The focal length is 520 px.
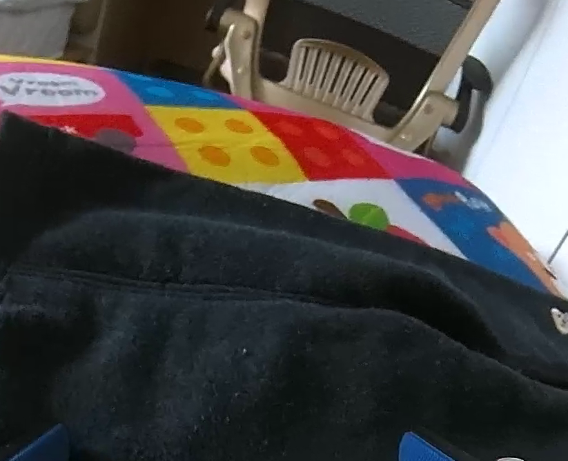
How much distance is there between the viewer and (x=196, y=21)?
1.55 metres

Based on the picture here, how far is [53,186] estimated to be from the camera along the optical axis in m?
0.22

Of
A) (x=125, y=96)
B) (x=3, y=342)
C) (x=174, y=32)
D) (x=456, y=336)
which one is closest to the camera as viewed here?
(x=3, y=342)

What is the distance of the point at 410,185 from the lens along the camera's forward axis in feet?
1.43

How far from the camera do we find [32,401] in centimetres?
13.6

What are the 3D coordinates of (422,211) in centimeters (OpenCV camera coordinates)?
(11.1, -1.7, 40.8)

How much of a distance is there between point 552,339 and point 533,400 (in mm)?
102

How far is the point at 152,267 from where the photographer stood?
20.9 cm

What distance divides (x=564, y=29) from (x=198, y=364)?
86.8 centimetres

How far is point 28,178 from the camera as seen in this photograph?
0.21 metres

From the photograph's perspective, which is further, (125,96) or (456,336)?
(125,96)

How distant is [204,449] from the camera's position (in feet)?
0.49

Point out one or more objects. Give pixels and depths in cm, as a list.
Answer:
- black fleece garment (231,347): 18.4 cm
- beige office chair (369,9): 92.7 cm

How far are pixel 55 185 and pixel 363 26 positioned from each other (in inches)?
33.69

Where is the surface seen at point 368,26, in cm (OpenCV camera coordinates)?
(16.7, -39.8, 94.7)

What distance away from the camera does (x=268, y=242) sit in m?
0.23

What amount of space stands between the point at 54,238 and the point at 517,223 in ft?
2.38

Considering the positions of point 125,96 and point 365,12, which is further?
point 365,12
